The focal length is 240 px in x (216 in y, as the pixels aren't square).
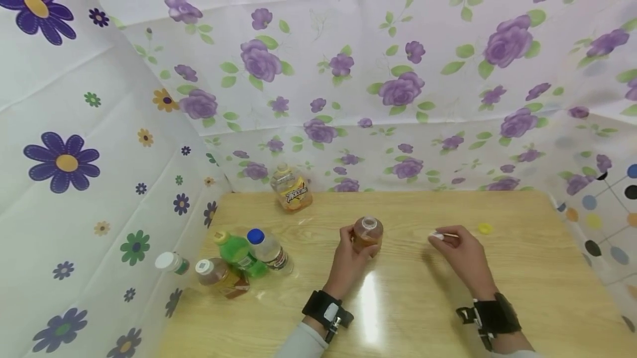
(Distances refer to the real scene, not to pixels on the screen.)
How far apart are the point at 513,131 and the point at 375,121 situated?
1.054ft

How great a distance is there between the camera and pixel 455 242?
0.542 metres

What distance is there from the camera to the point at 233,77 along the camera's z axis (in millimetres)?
517

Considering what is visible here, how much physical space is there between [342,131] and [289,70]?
7.93 inches

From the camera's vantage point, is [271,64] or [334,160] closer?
[271,64]

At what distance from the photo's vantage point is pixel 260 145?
2.181 feet

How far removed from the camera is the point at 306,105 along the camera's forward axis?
557 millimetres

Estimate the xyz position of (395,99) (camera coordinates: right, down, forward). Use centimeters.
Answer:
(16.0, -19.2, 52.4)

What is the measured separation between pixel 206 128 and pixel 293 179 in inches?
11.08

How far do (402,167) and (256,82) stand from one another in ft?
1.473

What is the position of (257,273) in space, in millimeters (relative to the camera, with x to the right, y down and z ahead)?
(-166, 274, 643)

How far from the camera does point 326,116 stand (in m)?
0.577

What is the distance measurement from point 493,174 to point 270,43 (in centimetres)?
67.6

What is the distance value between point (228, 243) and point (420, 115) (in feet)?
1.742

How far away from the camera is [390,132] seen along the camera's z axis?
59.9cm

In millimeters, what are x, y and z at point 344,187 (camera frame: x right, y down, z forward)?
(78, 26, 777)

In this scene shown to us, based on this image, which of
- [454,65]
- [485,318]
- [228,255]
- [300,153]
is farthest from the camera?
[300,153]

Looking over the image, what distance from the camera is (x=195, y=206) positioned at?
2.245ft

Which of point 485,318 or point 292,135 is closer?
point 485,318

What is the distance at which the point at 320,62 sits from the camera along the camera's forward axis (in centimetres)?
47.9

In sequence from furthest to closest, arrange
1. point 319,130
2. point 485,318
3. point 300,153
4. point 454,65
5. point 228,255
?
point 300,153
point 319,130
point 228,255
point 454,65
point 485,318

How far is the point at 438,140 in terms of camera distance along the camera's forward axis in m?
0.599

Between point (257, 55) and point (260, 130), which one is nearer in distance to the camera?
point (257, 55)
